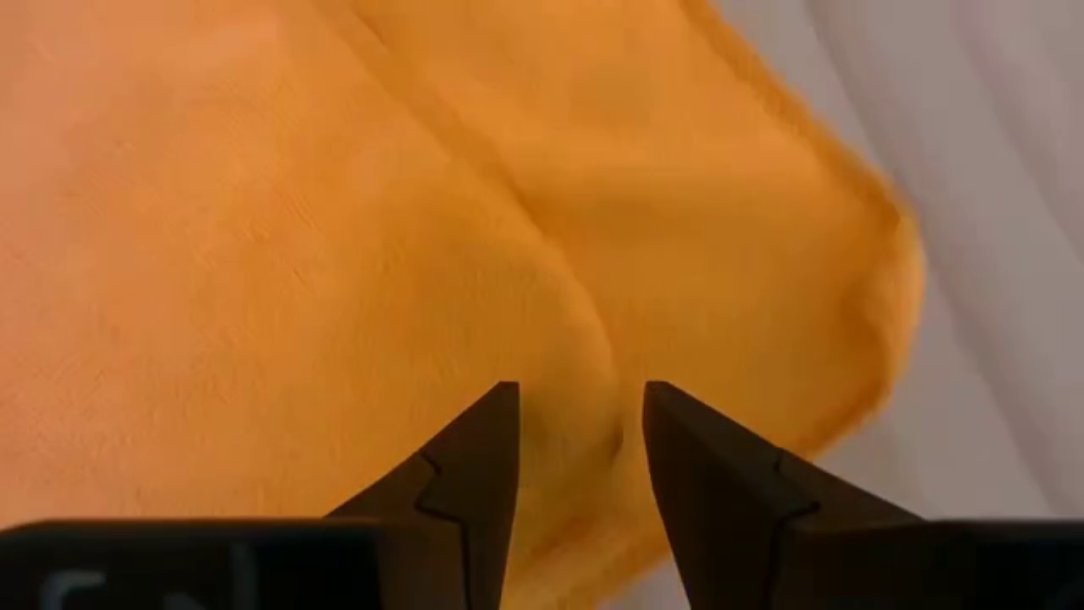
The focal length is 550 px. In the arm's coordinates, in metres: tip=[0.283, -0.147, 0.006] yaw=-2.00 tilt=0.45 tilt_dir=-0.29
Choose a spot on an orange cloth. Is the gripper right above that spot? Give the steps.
Orange cloth: at (585, 363)
Spot straight below the gripper: (592, 398)
Error right in the image ~ -0.001 m
Error up in the image ~ 0.007 m
Image right, in the arm's axes = (cos(yaw), sin(yaw)) = (cos(-2.00), sin(-2.00)) = (-0.416, -0.909)
Image up, in the arm's axes = (-sin(yaw), cos(yaw)) = (0.909, -0.416)
Move = error right * image right + error up * image up = -0.001 * (-0.416, -0.909) + 0.007 * (0.909, -0.416) = (0.007, -0.002) m
Target = tip + move = (0.283, -0.147) + (0.007, -0.002) = (0.290, -0.149) m
Distance to move = sqrt(0.007**2 + (-0.002)**2) = 0.007 m
Lined up (within 0.02 m)? 0.007 < 0.02, so yes
